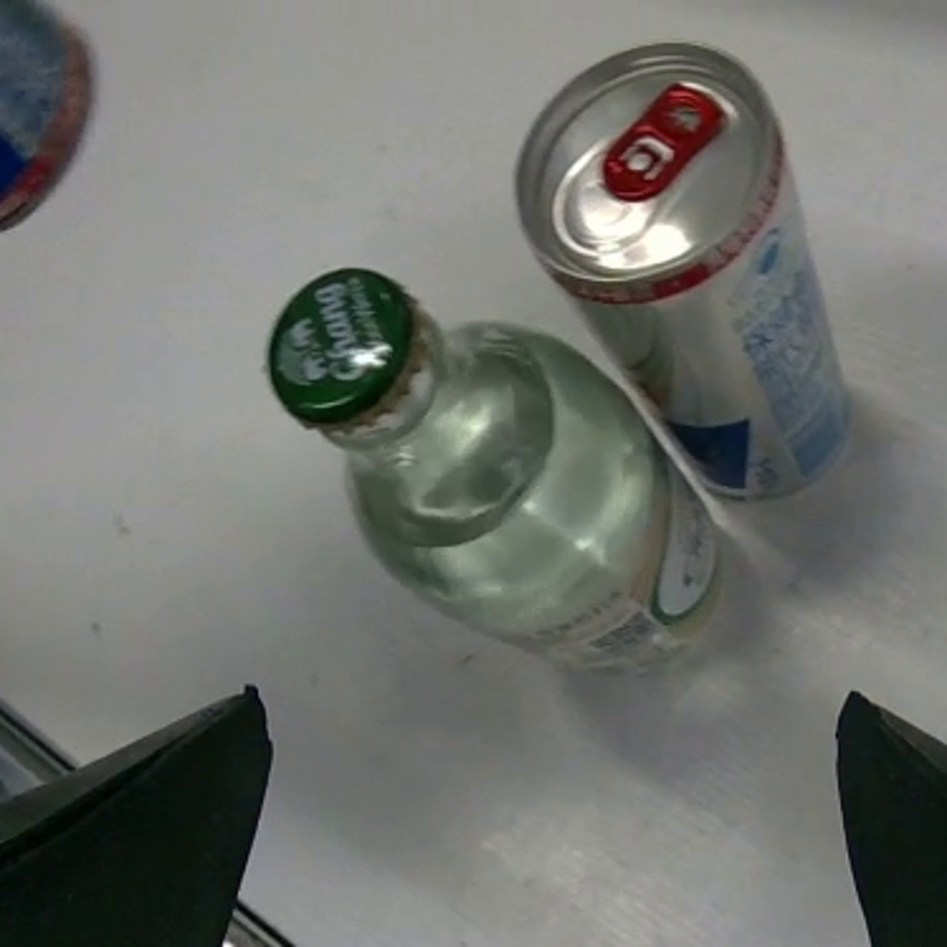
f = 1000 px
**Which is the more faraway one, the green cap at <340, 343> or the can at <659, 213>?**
can

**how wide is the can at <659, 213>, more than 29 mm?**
yes

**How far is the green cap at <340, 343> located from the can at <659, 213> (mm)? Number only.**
67

